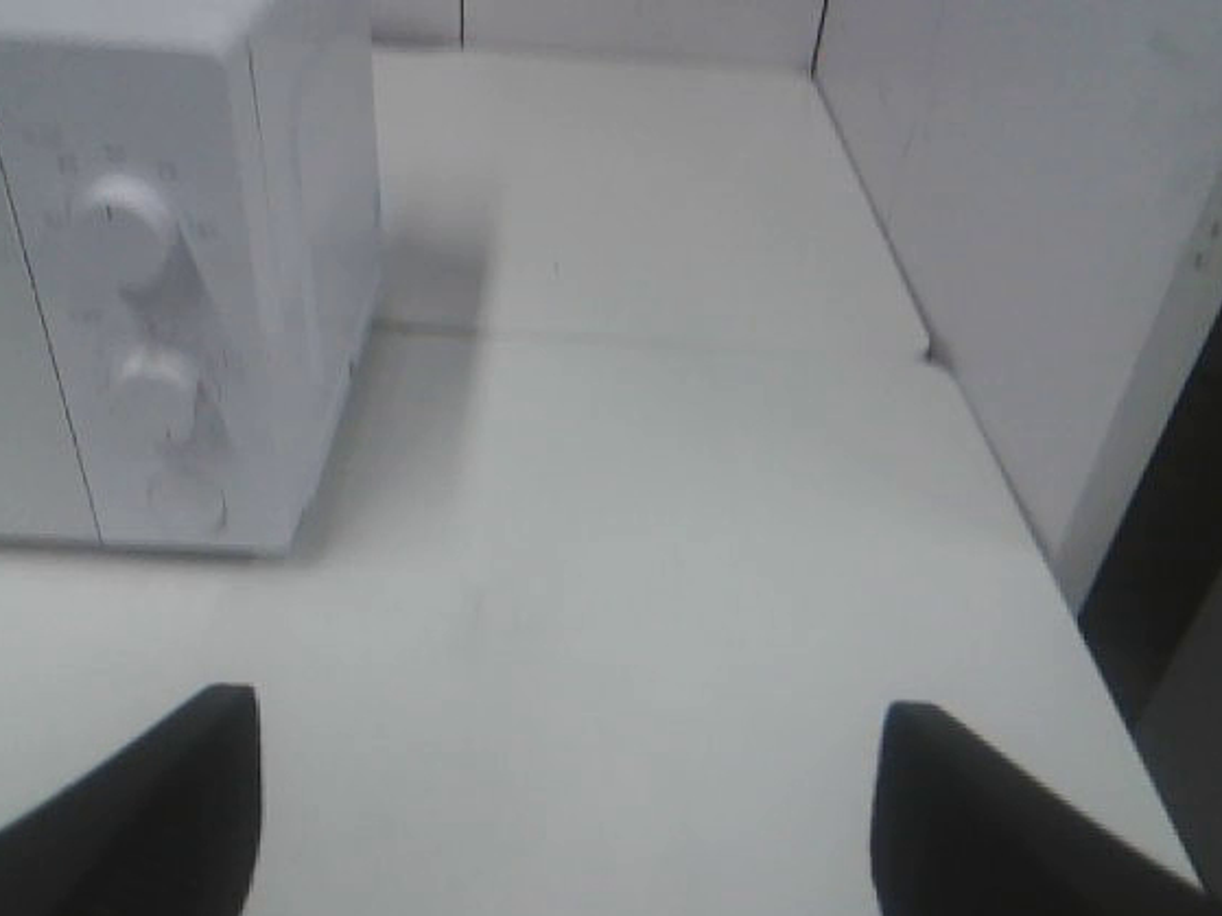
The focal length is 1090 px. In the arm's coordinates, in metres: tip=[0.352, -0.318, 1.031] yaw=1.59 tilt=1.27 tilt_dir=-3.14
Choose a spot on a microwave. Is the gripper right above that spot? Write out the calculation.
Microwave: pixel (132, 213)
Going straight down, the gripper lands: below the picture
Gap right in the picture ≈ -0.159 m
Gap up in the picture ≈ 0.319 m
Picture right, in the arm's axes = (cos(yaw), sin(yaw)) = (cos(1.59), sin(1.59)) = (-0.019, 1.000)
Picture up, in the arm's axes = (-sin(yaw), cos(yaw)) = (-1.000, -0.019)
Move = gap right · picture right + gap up · picture up = -0.159 · (-0.019, 1.000) + 0.319 · (-1.000, -0.019) = (-0.316, -0.165) m
Goal = tip + move = (0.352, -0.318) + (-0.316, -0.165) = (0.036, -0.483) m
Length of the move = √((-0.316)² + (-0.165)²) = 0.356 m
Lined up (within 0.02 m)? 0.356 ≥ 0.02, so no
